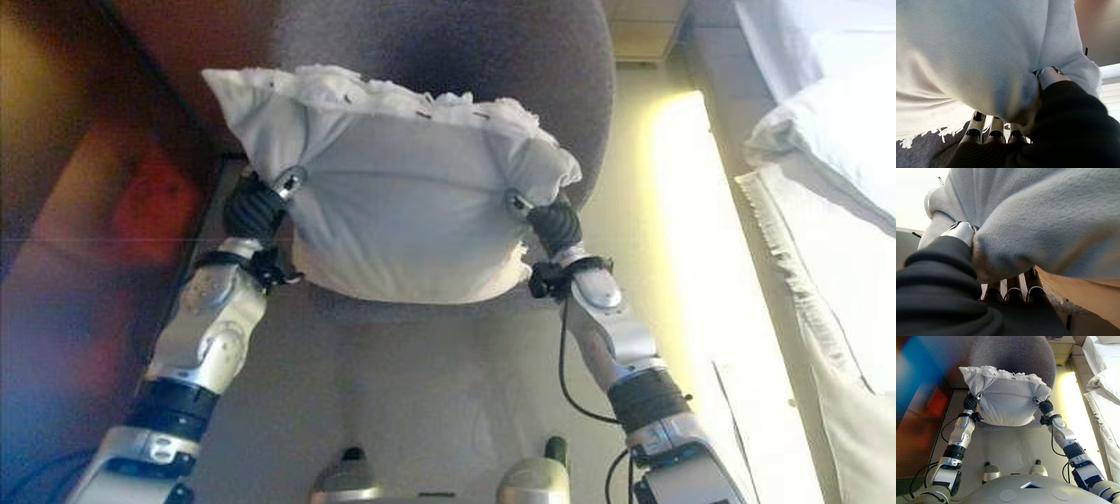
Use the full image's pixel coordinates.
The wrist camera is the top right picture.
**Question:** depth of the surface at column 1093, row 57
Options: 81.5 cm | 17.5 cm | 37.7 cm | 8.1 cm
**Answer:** 81.5 cm

